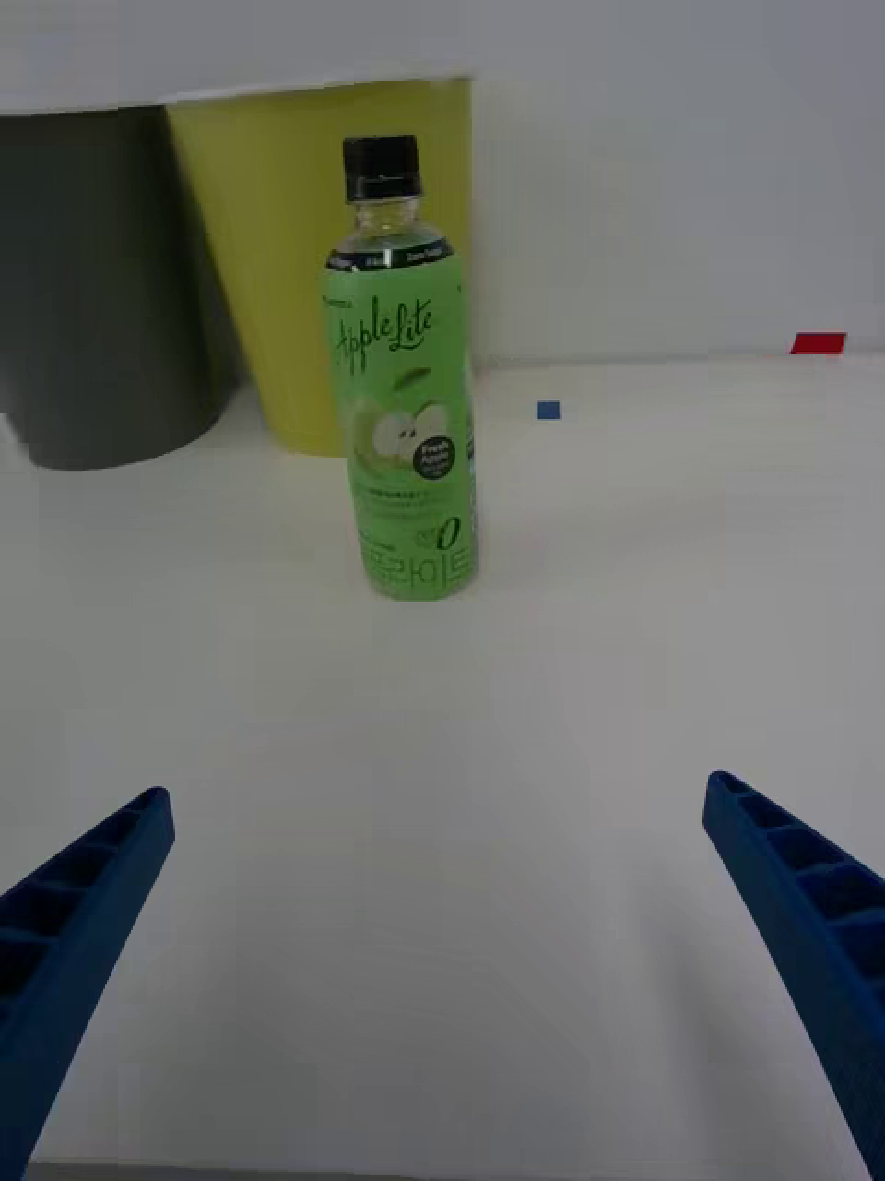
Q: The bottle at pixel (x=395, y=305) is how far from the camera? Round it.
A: Maybe 29 centimeters.
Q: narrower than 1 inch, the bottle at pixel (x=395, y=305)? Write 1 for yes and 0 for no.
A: 0
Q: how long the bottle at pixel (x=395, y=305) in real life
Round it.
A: About 20 centimeters.
